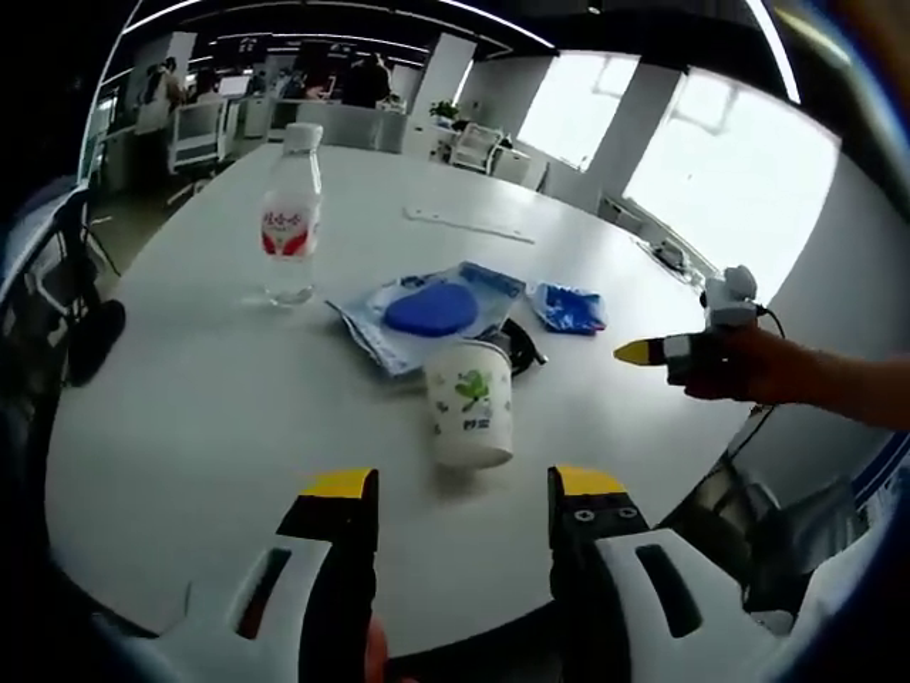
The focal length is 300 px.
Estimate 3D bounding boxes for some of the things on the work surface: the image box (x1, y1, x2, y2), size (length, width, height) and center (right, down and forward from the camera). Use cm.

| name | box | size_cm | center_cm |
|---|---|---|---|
| white paper cup | [424, 340, 513, 468] | [7.9, 5.8, 6.1] | [0.5, 5.2, 21.0] |

